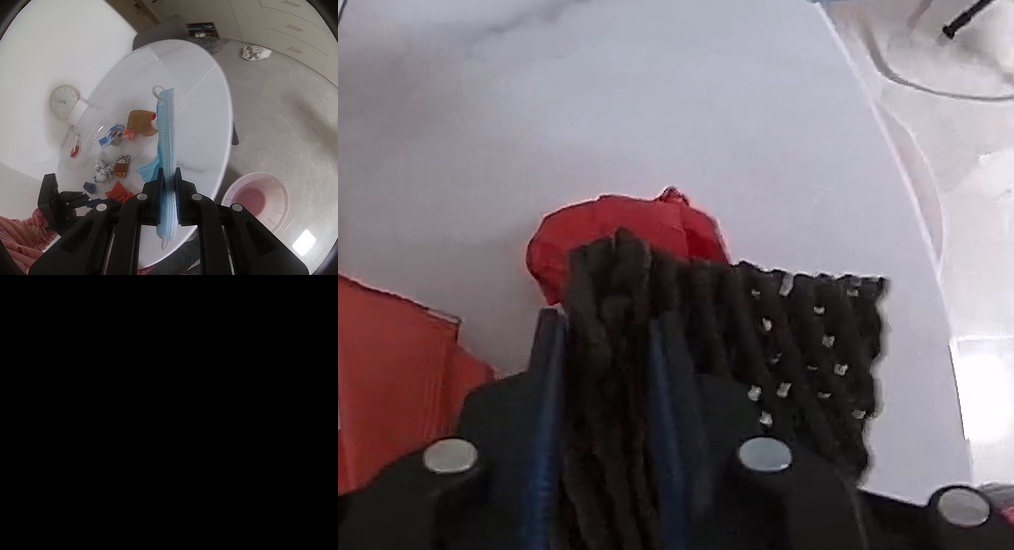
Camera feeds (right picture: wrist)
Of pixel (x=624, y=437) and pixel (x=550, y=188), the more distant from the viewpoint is pixel (x=550, y=188).
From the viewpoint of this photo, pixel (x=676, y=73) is 23cm away.
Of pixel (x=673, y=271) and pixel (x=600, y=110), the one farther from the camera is pixel (x=600, y=110).
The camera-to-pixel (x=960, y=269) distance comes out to 124cm.
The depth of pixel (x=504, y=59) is 21cm.
